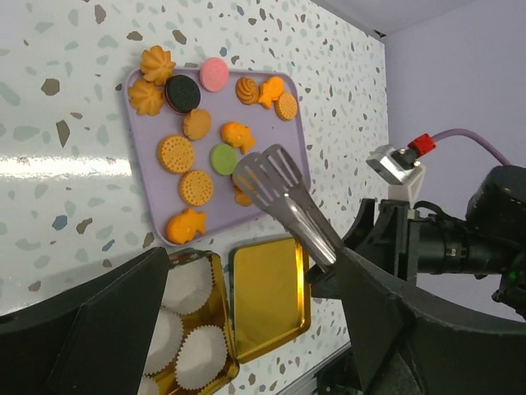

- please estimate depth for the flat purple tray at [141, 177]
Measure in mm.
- 376 millimeters
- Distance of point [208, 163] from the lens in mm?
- 443 millimeters
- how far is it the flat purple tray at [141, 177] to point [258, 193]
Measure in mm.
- 145 millimeters
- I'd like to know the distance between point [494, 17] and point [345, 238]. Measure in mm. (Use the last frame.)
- 686 millimeters
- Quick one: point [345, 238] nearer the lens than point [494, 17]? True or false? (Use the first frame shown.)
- true
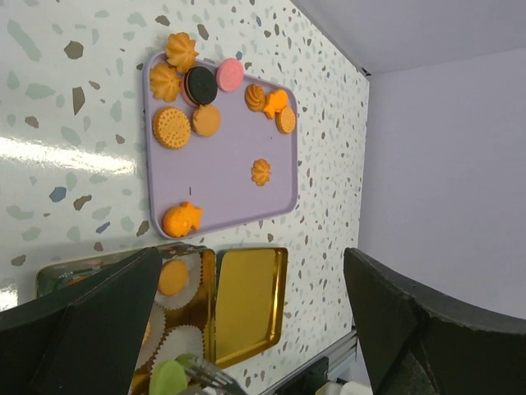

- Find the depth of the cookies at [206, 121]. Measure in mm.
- 408 millimeters
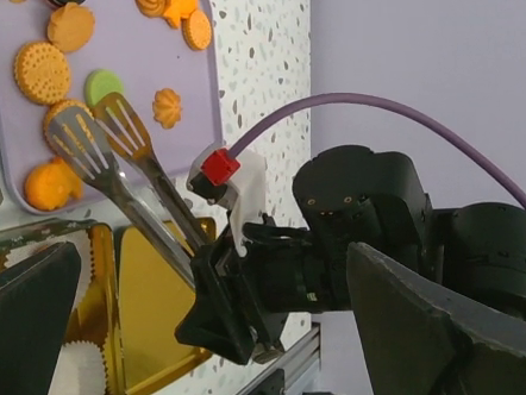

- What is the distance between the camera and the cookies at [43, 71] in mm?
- 344 millimeters
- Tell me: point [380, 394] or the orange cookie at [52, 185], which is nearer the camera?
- point [380, 394]
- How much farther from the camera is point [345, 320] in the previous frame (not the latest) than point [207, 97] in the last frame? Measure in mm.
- 281 millimeters
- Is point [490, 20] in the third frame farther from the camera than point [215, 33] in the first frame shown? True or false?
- true
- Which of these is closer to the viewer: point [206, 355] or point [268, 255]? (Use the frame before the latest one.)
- point [206, 355]
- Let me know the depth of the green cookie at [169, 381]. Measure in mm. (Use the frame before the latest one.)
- 351 millimeters
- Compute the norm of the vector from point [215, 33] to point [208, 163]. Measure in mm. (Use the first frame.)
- 189 millimeters
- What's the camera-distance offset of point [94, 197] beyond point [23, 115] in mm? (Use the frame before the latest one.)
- 51 millimeters
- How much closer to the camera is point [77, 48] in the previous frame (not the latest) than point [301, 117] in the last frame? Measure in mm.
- 581 millimeters
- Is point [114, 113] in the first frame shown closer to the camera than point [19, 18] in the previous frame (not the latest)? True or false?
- false
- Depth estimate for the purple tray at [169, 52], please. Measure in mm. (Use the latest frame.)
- 502 millimeters
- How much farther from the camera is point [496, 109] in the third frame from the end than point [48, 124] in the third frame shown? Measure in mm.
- 351 millimeters
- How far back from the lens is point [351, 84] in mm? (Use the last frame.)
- 918 millimeters
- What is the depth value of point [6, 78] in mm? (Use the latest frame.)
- 328 millimeters
